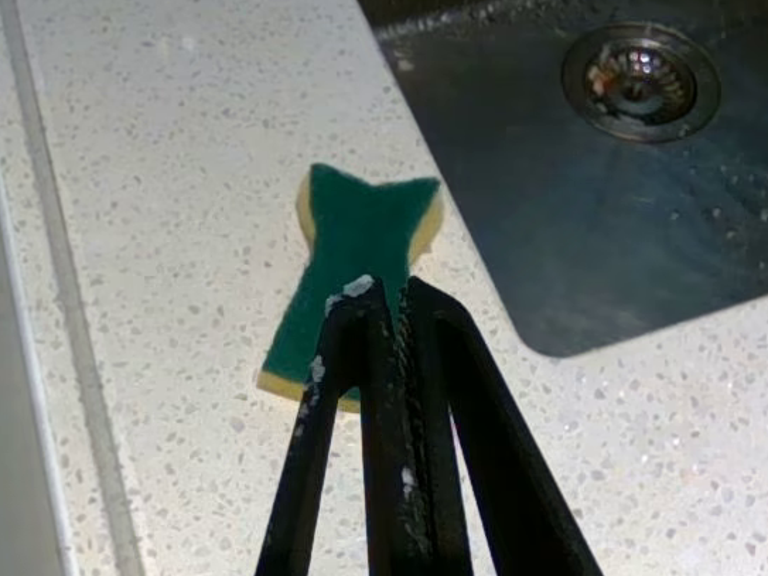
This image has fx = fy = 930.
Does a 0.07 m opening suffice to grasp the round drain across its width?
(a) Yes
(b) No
b
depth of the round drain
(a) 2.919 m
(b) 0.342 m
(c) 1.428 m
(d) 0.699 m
d
